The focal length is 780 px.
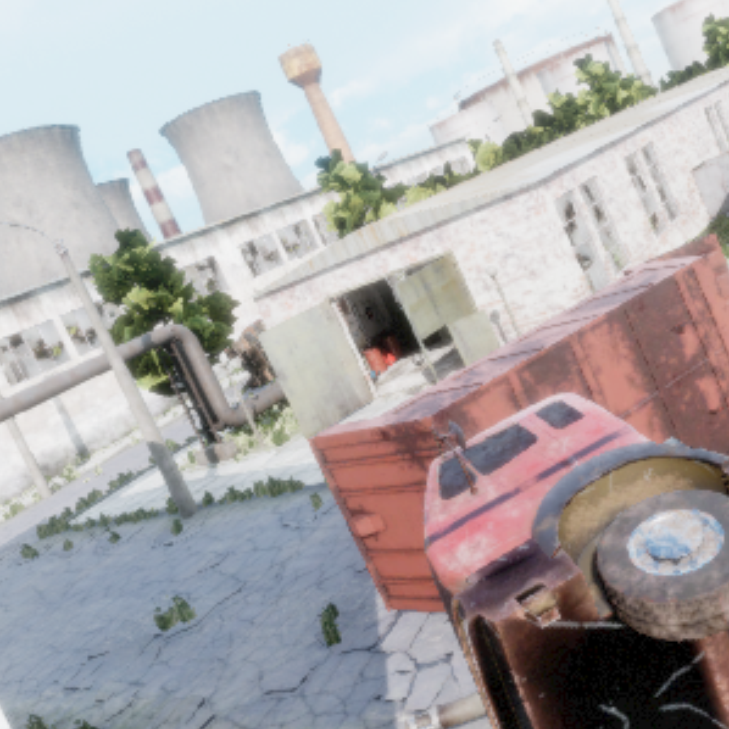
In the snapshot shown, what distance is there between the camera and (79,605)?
21684mm

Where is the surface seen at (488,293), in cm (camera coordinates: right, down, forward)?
(385, -221, 2332)

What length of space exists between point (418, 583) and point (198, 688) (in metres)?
4.34

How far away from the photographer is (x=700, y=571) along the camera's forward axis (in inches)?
221

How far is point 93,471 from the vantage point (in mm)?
40174

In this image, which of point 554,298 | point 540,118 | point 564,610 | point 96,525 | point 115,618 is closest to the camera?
point 564,610

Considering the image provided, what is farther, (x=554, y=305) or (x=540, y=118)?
(x=540, y=118)

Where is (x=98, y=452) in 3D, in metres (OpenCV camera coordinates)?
(-14.44, 4.49, 46.88)

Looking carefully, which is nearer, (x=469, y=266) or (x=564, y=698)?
(x=564, y=698)

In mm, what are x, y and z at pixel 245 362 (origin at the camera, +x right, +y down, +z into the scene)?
(-6129, -400, 43271)

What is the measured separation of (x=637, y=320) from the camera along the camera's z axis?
462 inches

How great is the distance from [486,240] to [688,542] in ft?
57.4

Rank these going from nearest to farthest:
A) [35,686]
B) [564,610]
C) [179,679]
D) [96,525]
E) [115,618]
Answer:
[564,610] → [179,679] → [35,686] → [115,618] → [96,525]

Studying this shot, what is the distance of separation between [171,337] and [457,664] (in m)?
20.6

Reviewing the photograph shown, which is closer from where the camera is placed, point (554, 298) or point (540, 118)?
point (554, 298)

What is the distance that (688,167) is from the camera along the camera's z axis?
101 ft

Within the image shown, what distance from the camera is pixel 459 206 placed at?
22344mm

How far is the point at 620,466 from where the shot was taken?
693 centimetres

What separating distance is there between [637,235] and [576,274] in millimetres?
5245

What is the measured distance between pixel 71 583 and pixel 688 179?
2623 centimetres

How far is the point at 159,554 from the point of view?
891 inches

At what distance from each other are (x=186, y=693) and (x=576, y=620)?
979cm

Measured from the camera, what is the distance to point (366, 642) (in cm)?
1265
